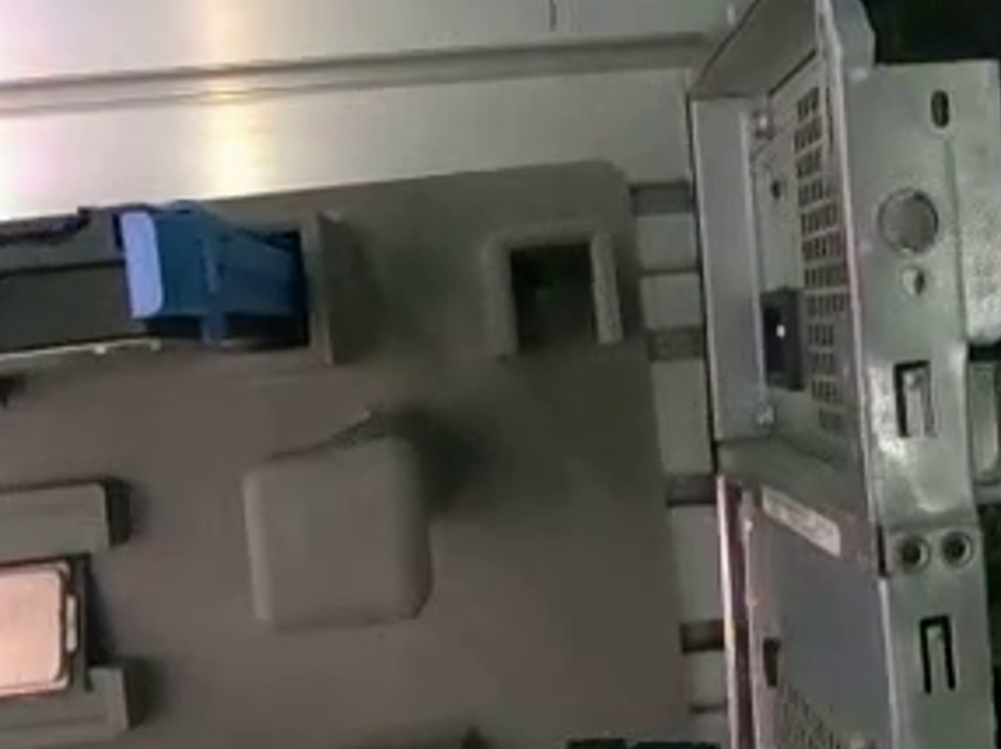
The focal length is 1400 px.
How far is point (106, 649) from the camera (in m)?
0.364
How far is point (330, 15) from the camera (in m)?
0.382
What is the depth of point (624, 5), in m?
0.383
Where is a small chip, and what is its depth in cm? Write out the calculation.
Position in the image: (12, 621)
Endpoints: (4, 567), (17, 696)
Size in pixels = √((17 − 4)² + (696 − 567)²) = 130 px
Actual size ≈ 3.3 cm
Depth = focal length × actual size / size in pixels = 1400 × 3.3 / 130 = 35.5 cm
